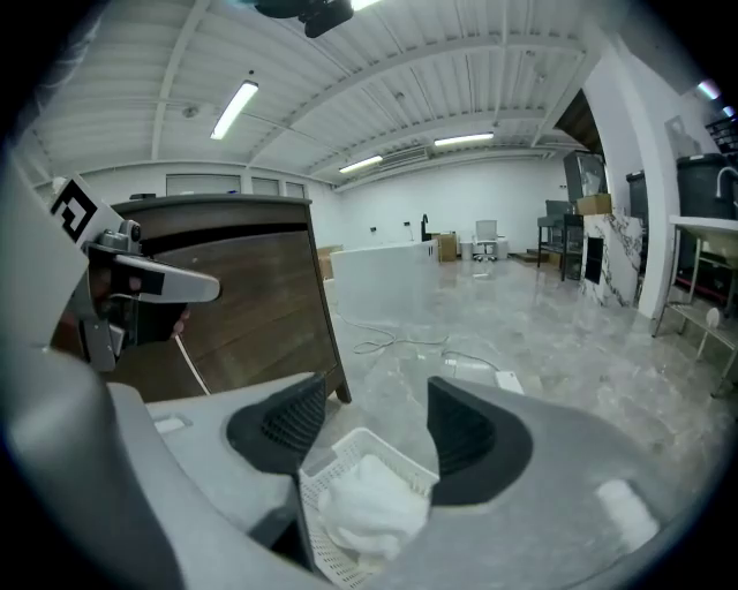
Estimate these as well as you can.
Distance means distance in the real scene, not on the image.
From the spot at column 265, row 163 to the spot at column 424, row 133 it is 3.39 metres.
The distance from the camera to the spot at column 494, row 148 is 2.97 metres.
The depth of the spot at column 404, row 316 is 1.27 metres.
The spot at column 238, row 380 sits 0.29 metres from the camera.
